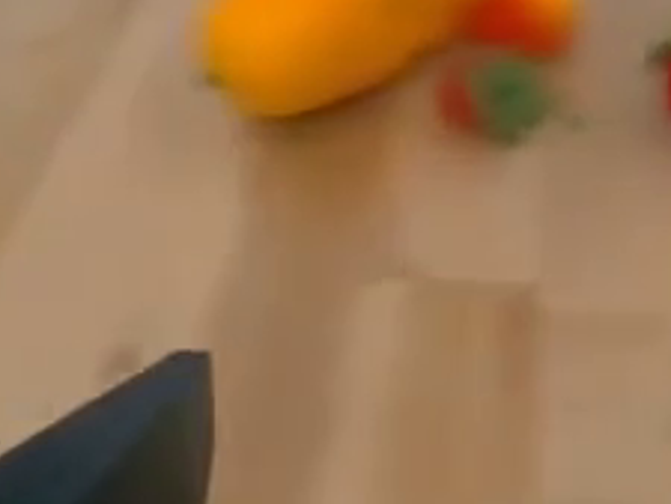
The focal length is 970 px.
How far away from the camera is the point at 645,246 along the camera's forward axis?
24.9cm

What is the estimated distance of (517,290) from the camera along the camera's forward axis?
245 millimetres

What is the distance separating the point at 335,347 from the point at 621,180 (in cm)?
9.5

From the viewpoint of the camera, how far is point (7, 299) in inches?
10.85

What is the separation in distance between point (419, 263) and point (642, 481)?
0.084 m

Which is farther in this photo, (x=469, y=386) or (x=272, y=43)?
(x=272, y=43)

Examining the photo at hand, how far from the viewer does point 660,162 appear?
27.1 centimetres

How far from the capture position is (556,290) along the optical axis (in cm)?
24.3

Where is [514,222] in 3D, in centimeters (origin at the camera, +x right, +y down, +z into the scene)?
(4.9, -0.8, 26.4)

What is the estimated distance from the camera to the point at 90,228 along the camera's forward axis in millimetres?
291

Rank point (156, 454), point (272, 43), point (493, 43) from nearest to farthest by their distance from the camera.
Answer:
point (156, 454) → point (272, 43) → point (493, 43)

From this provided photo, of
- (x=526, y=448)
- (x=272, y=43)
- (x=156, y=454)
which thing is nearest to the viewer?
(x=156, y=454)

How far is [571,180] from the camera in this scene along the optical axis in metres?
0.272

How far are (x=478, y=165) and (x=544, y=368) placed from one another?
0.252ft

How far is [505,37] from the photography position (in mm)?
304

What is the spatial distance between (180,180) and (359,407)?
0.352 ft

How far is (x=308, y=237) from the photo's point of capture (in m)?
0.273

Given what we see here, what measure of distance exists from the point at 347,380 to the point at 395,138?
0.093m

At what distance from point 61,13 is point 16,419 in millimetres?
204

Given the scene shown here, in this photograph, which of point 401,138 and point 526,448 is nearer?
point 526,448

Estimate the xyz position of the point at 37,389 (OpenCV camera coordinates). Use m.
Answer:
(-0.075, 0.035, 0.249)

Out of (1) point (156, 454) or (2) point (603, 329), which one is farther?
(2) point (603, 329)

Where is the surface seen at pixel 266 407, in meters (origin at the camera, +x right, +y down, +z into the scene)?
(-0.016, 0.037, 0.233)
